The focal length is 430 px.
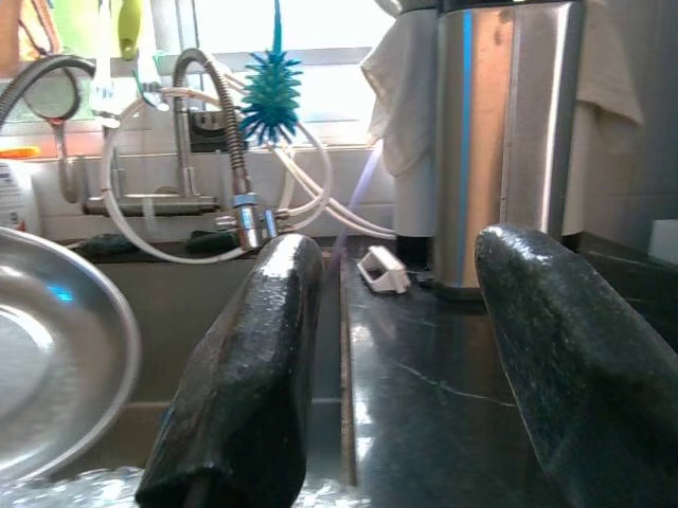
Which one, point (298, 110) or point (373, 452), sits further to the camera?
point (298, 110)

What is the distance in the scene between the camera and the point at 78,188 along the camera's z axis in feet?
1.98

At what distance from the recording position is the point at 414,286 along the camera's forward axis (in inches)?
15.72

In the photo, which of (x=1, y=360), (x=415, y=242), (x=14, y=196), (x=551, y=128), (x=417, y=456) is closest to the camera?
(x=417, y=456)

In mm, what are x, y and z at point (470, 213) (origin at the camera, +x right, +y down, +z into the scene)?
(113, -30, 351)

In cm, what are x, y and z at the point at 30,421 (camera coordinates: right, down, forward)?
(-18.6, 10.6, 25.6)

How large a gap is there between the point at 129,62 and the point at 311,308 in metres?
0.56

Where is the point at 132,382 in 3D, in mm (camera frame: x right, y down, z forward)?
(-138, 91, 287)

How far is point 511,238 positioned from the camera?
0.09 metres

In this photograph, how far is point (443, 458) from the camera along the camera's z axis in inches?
7.19

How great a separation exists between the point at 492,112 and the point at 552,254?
0.29 m

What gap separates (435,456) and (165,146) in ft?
1.82

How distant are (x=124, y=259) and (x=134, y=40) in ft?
0.89

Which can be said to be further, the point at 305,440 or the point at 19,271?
the point at 19,271

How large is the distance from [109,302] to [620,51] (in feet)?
1.69

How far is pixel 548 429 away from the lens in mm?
66

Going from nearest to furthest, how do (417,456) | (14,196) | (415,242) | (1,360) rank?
(417,456), (1,360), (415,242), (14,196)

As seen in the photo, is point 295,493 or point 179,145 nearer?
point 295,493

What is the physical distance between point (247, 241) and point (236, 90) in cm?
16.5

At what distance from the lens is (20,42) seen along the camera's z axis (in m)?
0.56

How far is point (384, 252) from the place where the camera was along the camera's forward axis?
1.422 feet

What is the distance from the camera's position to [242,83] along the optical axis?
43.4 centimetres

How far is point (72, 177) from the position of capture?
1.965 feet
